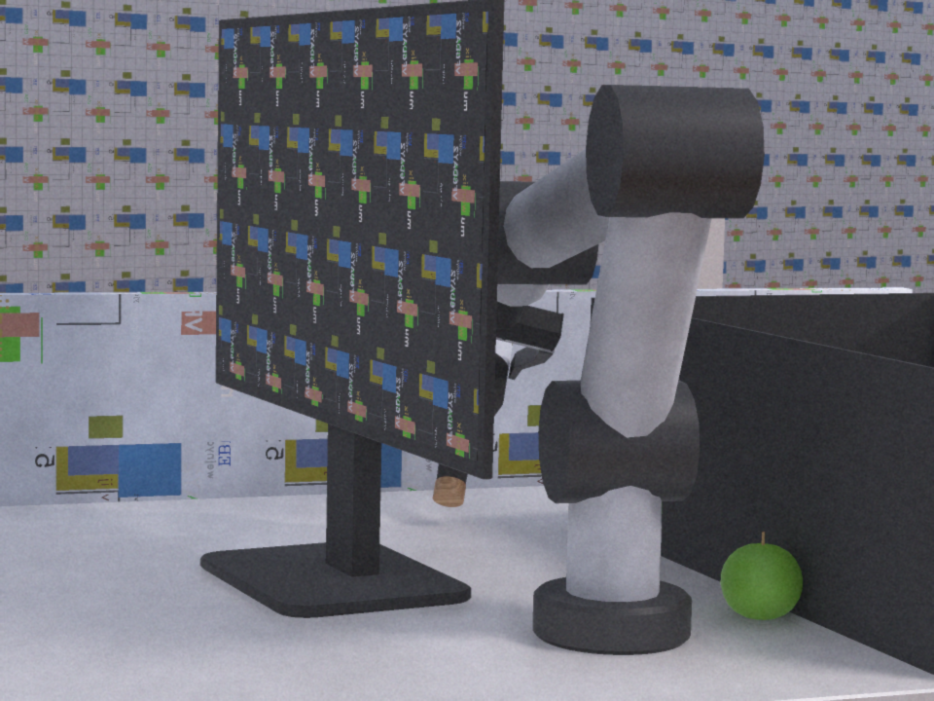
The spot at pixel <529, 6> appears at a camera distance of 5.37 metres.
The camera is separated from the monitor at <361, 269> by 1.68 metres.
The z-distance from the camera to the spot at pixel <536, 293> is 1.89 metres.
Taking depth into account, the monitor at <361, 269> and the spot at pixel <865, 504> are 0.44 metres apart.
Seen from the camera, the spot at pixel <564, 461> lies at a depth of 1.54 metres.
The camera sees the spot at pixel <413, 586> at a depth of 1.71 metres.
Between the spot at pixel <301, 353> and the spot at pixel <871, 259>, the lens is nearest to the spot at pixel <301, 353>.
From the look of it, the spot at pixel <865, 504> is 1.59 metres from the camera.
